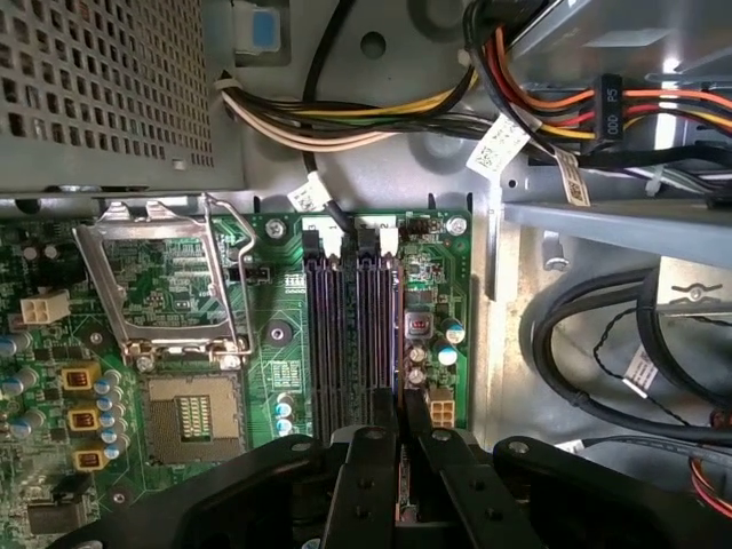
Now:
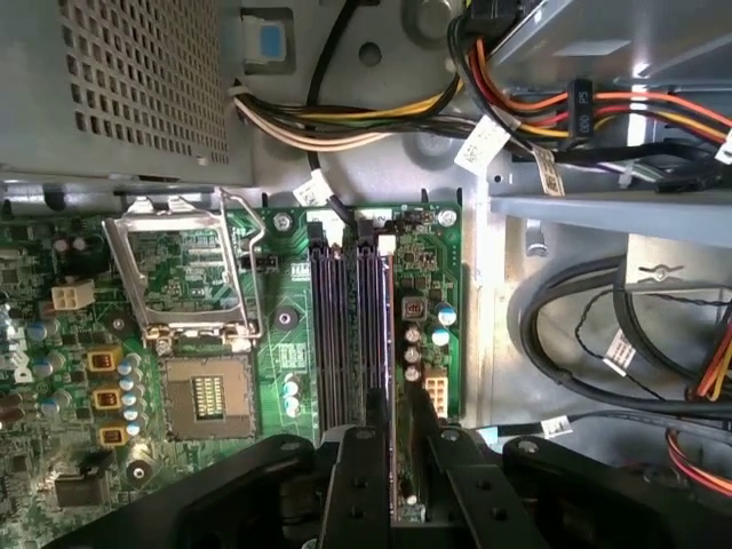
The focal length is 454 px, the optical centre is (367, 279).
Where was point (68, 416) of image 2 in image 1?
[41, 437]
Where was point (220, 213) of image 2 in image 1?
[204, 220]
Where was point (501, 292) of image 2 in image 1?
[513, 305]
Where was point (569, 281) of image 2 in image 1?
[587, 296]
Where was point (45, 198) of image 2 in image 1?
[15, 200]
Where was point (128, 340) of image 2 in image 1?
[107, 356]
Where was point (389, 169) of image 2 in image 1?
[393, 172]
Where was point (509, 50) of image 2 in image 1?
[533, 40]
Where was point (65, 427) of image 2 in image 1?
[39, 448]
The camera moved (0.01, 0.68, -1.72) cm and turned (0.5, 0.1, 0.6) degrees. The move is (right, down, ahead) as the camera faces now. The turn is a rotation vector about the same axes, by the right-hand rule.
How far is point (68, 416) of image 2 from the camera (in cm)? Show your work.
In image 1: (41, 437)
Lens distortion: small
Without the rotation = (41, 437) rotated by (-0.5, -0.1, -0.6) degrees = (40, 445)
Parallax in y = 445 - 416 = 29 px
Pixels from centre = 445 - 279 = 166 px
Depth = (focal length * move down - pixels from centre * move ahead) / parallax = (454 * 0.68 - 166 * (-1.72)) / 29 = (308.72 - (-285.52)) / 29 = 594.24 / 29 = 20.5 cm
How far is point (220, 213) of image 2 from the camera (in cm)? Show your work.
In image 1: (204, 220)
Lens distortion: small
Without the rotation = (204, 220) rotated by (-0.5, -0.1, -0.6) degrees = (203, 226)
Parallax in x = 203 - 220 = -17 px
Pixels from centre = 203 - 367 = -164 px
Depth = (focal length * move right - pixels from centre * move ahead) / parallax = (454 * 0.01 - (-164) * (-1.72)) / (-17) = (4.54 - 282.08) / (-17) = -277.54 / (-17) = 16.3 cm
